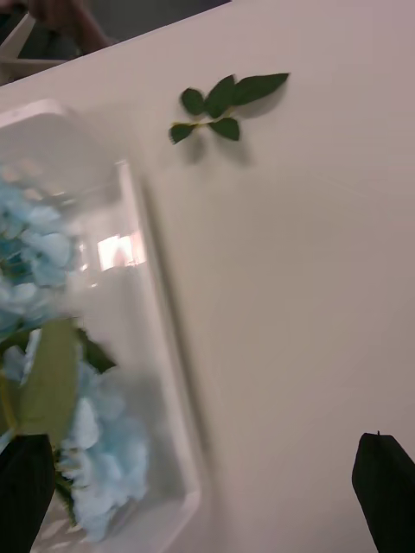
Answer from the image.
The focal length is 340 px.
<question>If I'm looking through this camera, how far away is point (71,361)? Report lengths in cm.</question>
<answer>24.7 centimetres.</answer>
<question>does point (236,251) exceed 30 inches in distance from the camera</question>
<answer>No.</answer>
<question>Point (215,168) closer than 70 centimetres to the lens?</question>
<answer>Yes.</answer>
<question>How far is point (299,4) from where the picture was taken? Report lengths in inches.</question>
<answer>15.8 inches.</answer>
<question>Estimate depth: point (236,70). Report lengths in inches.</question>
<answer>15.6 inches.</answer>
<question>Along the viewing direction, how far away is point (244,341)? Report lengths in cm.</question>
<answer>32.9 centimetres.</answer>
